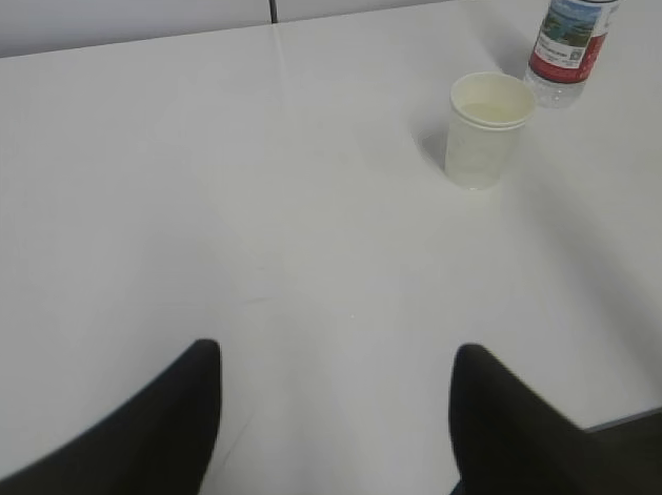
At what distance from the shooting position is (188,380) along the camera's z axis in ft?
0.316

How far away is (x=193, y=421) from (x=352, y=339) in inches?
11.35

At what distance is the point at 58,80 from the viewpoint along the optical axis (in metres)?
0.592

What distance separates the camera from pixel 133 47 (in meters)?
0.636

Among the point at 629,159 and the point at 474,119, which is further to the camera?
the point at 629,159

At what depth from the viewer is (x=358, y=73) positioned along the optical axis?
600mm

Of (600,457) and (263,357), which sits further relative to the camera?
(263,357)

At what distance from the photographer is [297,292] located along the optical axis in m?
0.407

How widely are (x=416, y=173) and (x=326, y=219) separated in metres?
0.103

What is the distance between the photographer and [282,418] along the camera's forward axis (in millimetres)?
346

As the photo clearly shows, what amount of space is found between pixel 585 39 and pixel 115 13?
566 millimetres

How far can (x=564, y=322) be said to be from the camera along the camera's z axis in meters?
0.389

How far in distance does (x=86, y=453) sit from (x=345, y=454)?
10.98 inches

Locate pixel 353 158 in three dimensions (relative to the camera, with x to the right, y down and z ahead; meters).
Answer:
(0.022, -0.088, 0.507)

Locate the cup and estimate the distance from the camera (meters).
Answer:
[488,130], 0.419 meters

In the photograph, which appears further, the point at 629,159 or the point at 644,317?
the point at 629,159

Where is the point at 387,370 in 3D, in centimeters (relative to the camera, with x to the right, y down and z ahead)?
(4.0, 8.6, 36.6)

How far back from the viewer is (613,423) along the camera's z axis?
34.2 centimetres
